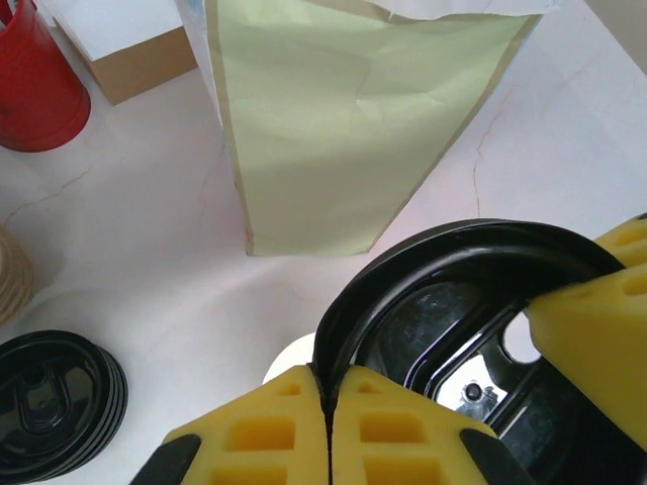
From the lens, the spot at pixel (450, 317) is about 11.2 centimeters away.
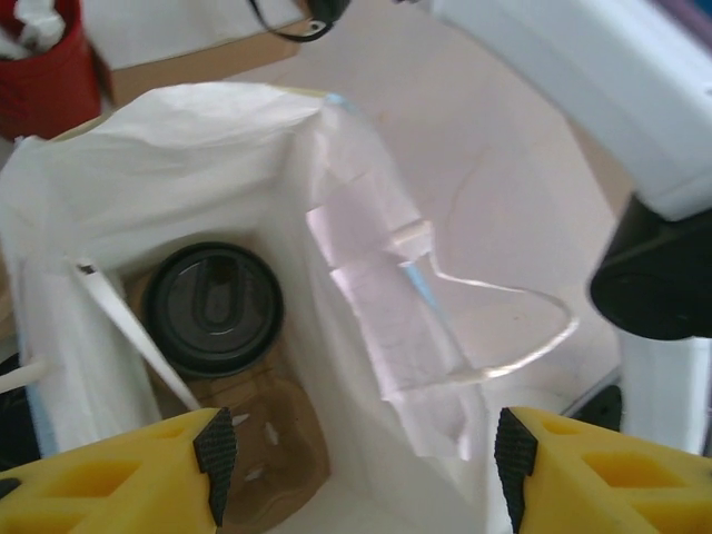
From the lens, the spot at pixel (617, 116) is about 20.5 centimeters away.
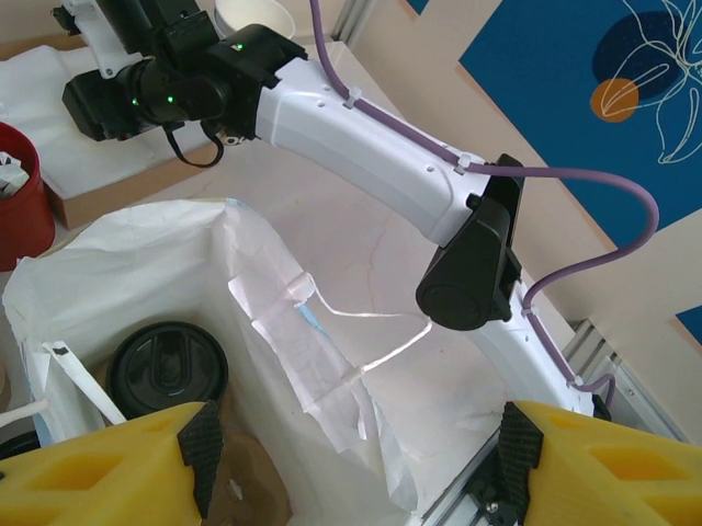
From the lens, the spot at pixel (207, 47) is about 32.3 centimeters away.
